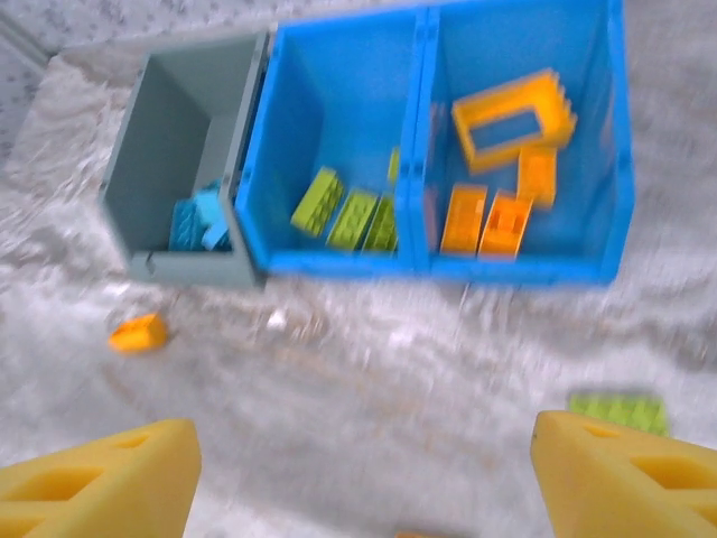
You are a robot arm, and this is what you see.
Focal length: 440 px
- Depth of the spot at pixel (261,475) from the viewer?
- I'd estimate 409 millimeters.
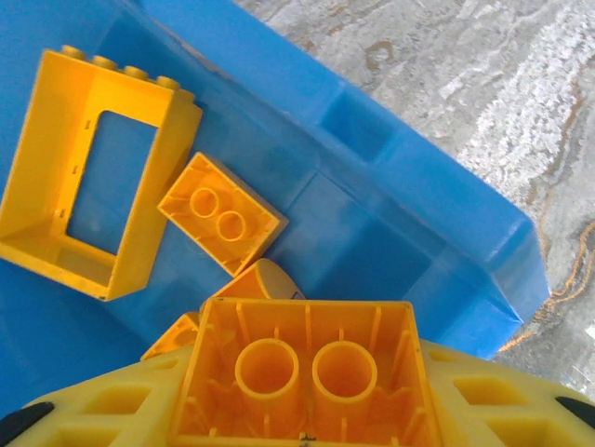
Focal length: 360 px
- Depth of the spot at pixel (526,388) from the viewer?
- I'd estimate 66 millimeters.
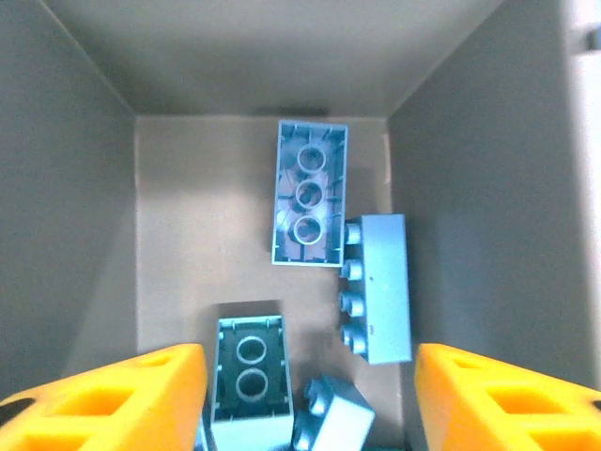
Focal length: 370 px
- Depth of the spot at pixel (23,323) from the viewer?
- I'd estimate 91 millimeters.
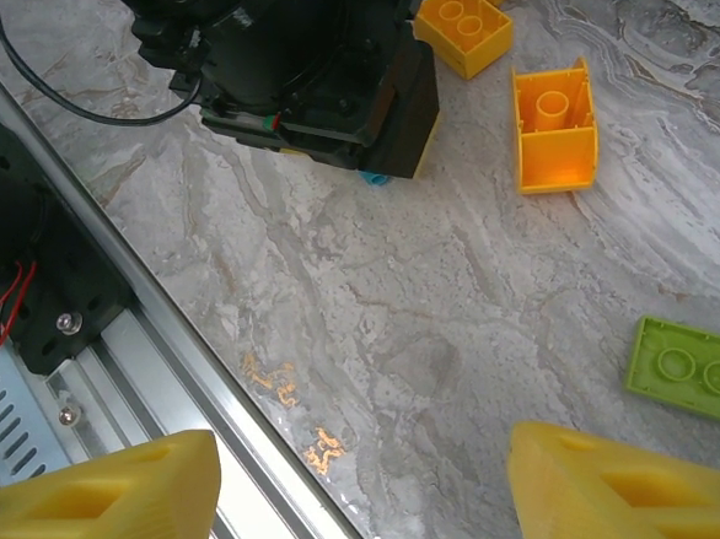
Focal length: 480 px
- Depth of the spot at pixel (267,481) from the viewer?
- I'd estimate 223 millimeters.
